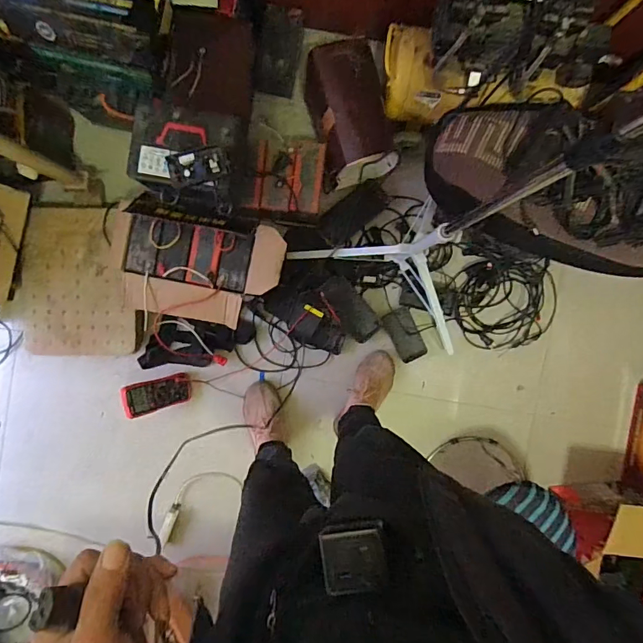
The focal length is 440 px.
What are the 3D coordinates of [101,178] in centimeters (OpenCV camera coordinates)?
(-62.2, -40.4, 124.4)

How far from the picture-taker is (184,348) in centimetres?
128.0

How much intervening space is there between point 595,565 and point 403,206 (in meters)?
1.056

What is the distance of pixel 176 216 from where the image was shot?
1037 mm

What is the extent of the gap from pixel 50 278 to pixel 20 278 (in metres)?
0.085

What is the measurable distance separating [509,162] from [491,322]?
1.680 ft

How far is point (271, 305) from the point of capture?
127.7 cm

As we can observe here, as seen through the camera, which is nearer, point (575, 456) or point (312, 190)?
point (312, 190)

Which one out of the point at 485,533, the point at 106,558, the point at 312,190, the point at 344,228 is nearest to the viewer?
the point at 106,558

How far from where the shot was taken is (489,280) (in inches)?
51.43

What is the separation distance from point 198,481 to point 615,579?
1.226 m

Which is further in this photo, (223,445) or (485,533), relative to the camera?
(223,445)

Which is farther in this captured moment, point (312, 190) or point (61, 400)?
point (61, 400)

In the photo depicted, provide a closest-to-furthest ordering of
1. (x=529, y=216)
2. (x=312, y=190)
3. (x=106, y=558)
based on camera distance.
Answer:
(x=106, y=558) < (x=529, y=216) < (x=312, y=190)

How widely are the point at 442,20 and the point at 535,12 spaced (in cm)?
18.8

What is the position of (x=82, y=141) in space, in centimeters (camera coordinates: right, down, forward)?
(-67.8, -51.0, 124.7)

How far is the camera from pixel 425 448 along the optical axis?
4.398 feet

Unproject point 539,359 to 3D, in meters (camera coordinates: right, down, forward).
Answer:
(0.669, 0.118, 1.348)

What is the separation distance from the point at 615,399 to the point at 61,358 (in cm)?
165.9

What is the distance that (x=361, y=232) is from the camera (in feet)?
4.229

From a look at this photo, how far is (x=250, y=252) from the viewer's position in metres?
1.119

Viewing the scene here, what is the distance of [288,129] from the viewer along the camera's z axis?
1.257 metres

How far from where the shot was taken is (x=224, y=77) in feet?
3.731
